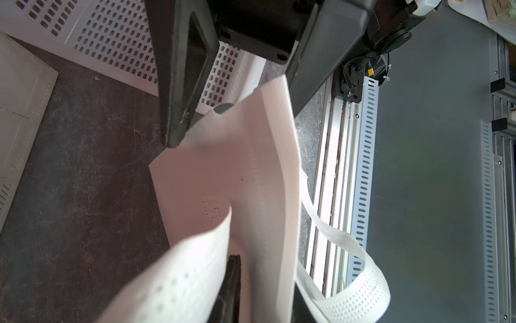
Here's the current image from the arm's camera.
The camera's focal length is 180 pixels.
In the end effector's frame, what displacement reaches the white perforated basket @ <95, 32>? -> 275 millimetres left; 130 millimetres up; 308 millimetres forward
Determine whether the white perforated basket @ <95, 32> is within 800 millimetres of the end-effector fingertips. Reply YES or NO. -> YES
